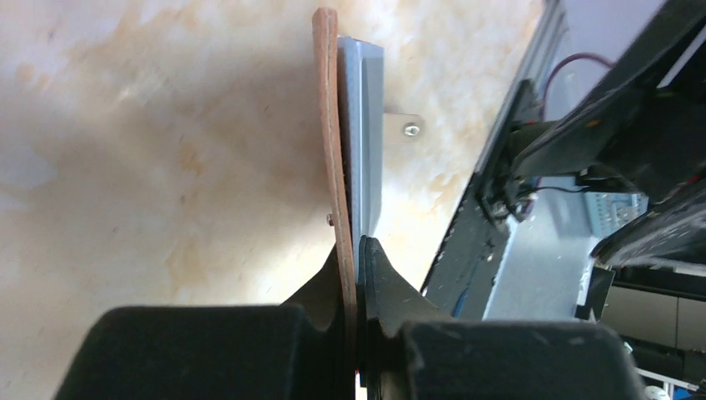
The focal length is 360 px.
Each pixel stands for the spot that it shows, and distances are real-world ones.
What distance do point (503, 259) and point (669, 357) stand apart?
4480mm

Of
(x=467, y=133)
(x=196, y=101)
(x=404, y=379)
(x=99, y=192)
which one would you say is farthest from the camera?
(x=467, y=133)

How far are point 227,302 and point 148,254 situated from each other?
46mm

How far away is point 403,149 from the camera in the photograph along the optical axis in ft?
0.910

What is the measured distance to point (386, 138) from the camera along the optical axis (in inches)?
10.21

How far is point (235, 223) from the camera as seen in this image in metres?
0.178

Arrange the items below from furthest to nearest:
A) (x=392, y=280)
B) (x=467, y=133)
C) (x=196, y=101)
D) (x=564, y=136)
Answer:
1. (x=467, y=133)
2. (x=564, y=136)
3. (x=196, y=101)
4. (x=392, y=280)

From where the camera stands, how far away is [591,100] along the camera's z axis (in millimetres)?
177

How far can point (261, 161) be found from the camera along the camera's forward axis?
186mm

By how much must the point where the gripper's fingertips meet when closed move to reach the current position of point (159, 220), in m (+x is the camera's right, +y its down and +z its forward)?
(-0.085, -0.011, 0.002)

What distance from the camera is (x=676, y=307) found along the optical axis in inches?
137.76

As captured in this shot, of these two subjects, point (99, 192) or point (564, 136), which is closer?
point (99, 192)

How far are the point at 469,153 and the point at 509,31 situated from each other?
0.572ft

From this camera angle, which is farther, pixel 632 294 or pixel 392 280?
pixel 632 294

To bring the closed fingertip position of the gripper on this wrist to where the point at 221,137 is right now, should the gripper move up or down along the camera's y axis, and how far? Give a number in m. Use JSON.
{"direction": "up", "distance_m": 0.049}

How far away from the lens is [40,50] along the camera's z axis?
0.121m

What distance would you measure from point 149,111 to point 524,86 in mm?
433

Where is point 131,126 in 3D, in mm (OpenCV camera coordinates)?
(-91, -29, 142)

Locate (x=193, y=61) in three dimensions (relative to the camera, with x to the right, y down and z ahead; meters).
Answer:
(-0.073, -0.062, 0.159)

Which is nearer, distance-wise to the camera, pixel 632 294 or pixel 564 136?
pixel 564 136

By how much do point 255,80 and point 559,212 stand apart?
57.6 cm

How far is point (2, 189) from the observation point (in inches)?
4.57

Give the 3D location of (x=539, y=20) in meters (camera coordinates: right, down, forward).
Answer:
(0.254, -0.252, 0.500)

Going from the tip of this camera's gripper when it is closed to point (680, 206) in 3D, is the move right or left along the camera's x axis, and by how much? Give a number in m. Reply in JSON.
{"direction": "right", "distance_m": 0.125}

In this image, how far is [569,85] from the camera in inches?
24.62

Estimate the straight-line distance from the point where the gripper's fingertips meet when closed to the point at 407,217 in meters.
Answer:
0.143

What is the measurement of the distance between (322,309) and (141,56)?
0.131 metres
